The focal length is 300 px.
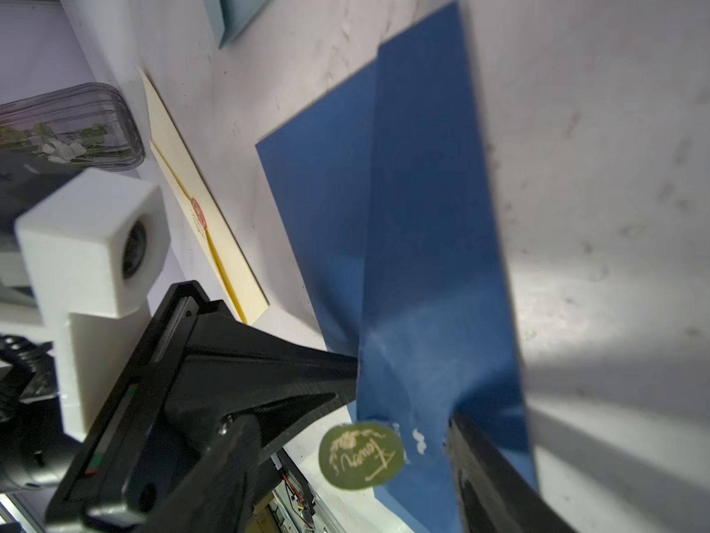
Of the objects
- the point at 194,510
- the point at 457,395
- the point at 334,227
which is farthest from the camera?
the point at 334,227

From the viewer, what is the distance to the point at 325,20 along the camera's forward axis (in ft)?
0.273

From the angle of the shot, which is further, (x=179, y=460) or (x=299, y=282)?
(x=299, y=282)

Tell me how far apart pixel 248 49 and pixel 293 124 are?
36mm

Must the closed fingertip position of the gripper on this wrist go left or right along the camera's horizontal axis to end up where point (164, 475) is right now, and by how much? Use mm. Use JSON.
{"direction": "left", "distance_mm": 68}

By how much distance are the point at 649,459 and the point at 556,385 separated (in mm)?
20

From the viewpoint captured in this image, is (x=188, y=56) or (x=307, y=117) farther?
(x=188, y=56)

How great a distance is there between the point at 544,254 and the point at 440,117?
3.7 centimetres

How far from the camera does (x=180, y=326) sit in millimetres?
141

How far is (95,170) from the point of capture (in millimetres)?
87

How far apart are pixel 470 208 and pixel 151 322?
0.153 meters

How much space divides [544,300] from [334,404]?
0.343 ft

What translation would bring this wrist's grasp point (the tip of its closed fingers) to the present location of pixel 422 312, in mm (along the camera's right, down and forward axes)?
(24, -34, 4)

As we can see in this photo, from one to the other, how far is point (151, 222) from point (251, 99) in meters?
0.069

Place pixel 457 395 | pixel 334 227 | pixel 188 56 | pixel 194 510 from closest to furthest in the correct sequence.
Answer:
pixel 194 510 < pixel 457 395 < pixel 334 227 < pixel 188 56

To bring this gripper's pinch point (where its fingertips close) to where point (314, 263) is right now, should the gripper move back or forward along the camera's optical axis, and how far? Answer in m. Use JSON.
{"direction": "forward", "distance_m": 0.052}

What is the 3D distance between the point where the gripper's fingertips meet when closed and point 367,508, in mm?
198

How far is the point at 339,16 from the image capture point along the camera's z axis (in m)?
0.080

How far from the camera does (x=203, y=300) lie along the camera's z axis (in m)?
0.172

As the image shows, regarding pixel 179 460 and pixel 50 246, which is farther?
pixel 179 460

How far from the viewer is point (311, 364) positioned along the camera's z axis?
0.135m

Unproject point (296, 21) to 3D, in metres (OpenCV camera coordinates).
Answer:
(-0.019, -0.072, 0.092)

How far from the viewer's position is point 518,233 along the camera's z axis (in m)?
0.069

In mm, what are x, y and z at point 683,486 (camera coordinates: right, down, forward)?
(69, 43, 65)

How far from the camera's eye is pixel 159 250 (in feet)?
0.337

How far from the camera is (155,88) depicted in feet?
0.803

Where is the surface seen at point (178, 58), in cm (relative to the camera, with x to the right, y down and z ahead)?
(-10.9, -11.9, 17.8)
